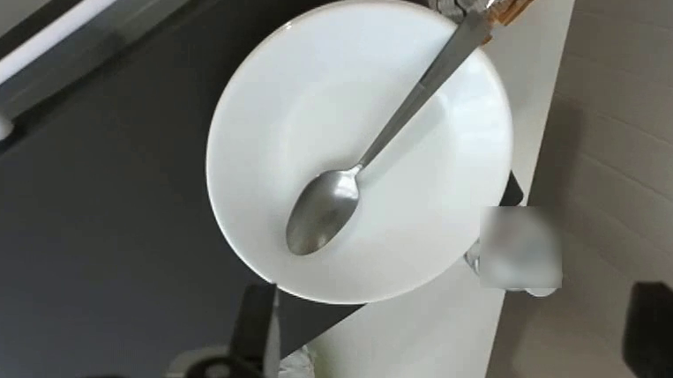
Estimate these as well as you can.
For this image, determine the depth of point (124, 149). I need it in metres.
0.346
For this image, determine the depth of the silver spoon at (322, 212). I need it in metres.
0.379
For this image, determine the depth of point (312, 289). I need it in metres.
0.385
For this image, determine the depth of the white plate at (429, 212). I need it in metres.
0.390
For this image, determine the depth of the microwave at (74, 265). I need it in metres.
0.365
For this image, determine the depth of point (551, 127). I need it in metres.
1.393
